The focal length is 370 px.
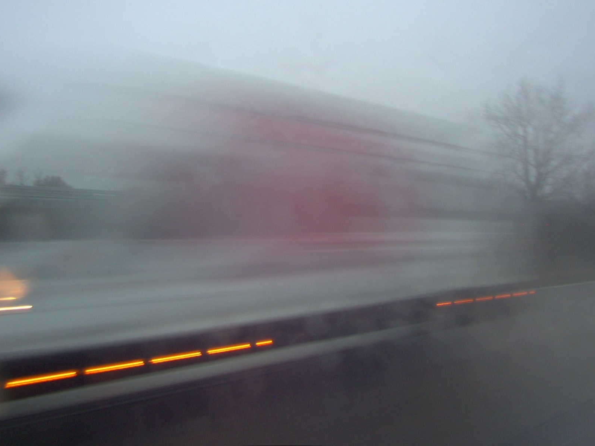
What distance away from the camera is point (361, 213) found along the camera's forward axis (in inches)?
134

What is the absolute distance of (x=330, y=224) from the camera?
3.25m

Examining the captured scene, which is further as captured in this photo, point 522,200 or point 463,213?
point 522,200

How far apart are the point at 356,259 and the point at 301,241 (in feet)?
1.90

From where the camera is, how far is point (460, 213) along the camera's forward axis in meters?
4.14

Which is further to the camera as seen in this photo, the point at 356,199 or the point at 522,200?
the point at 522,200

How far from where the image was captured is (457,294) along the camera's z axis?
4.11 metres

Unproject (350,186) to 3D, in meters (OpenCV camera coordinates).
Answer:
(0.48, -0.32, 3.36)

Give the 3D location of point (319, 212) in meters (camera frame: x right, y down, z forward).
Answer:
(0.20, -0.09, 3.29)

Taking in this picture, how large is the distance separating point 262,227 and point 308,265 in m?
0.57

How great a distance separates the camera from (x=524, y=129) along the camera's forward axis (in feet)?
16.4

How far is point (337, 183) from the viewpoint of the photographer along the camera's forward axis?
3.28 metres

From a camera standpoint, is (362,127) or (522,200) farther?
(522,200)

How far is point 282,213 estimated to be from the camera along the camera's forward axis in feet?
13.5

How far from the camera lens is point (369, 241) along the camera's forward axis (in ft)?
11.2

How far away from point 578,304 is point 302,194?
21.8ft

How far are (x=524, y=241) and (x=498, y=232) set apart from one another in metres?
0.58

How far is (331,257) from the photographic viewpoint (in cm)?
319

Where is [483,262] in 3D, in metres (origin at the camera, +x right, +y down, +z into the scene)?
(2.20, 0.45, 4.39)

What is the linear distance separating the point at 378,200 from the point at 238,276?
5.13ft

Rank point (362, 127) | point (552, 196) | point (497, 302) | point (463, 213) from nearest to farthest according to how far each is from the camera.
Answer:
point (362, 127) → point (463, 213) → point (497, 302) → point (552, 196)

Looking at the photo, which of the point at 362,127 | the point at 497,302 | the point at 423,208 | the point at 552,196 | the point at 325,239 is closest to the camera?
the point at 325,239

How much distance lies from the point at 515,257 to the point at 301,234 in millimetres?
3046
